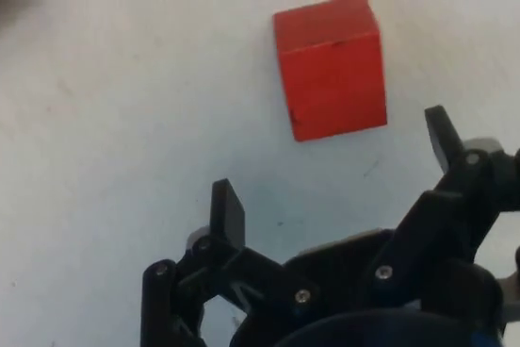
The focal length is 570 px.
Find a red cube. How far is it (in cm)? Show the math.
Location: (332, 69)
Edges: (281, 78), (382, 58)
Size in pixels = sqrt((382 - 281)^2 + (78 - 58)^2) = 103 px
Real size: about 4.7 cm
Distance from the camera = focal length * real size / size in pixels = 570 * 4.7 / 103 = 26.0 cm
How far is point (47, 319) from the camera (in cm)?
45.1
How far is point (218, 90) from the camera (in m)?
0.327
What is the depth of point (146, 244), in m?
0.402
